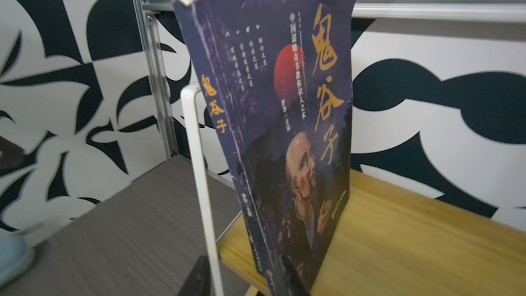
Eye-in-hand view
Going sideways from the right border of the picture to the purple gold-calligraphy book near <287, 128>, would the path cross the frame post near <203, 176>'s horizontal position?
no
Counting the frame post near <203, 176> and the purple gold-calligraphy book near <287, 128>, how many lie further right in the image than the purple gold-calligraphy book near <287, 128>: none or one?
none
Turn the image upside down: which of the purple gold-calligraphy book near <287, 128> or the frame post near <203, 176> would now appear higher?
the frame post
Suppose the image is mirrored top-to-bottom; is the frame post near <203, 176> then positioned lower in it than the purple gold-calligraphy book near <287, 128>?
no
